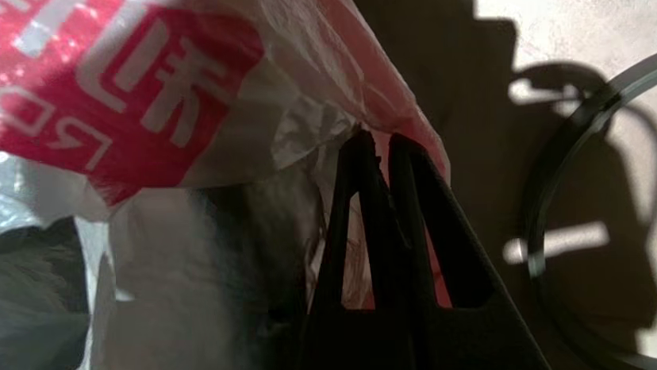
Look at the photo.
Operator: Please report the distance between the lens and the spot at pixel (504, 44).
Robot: I'd estimate 0.309m.
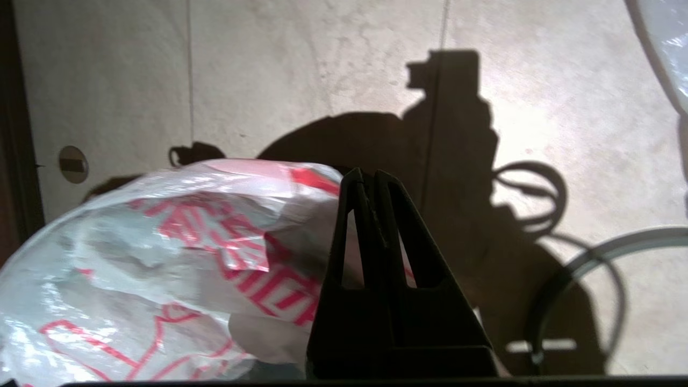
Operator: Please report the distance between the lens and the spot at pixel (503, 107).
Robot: I'd estimate 0.343m.
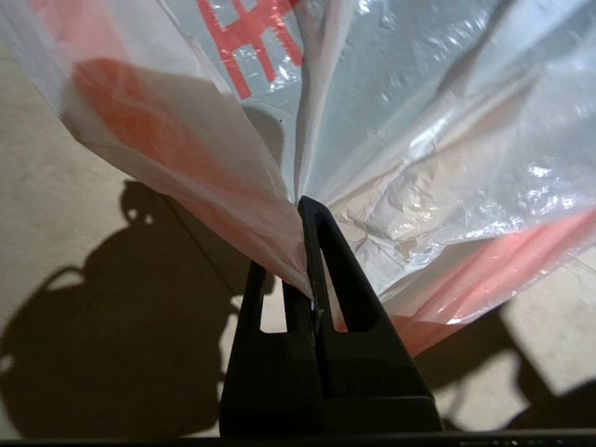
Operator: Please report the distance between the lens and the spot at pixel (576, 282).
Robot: I'd estimate 0.426m.
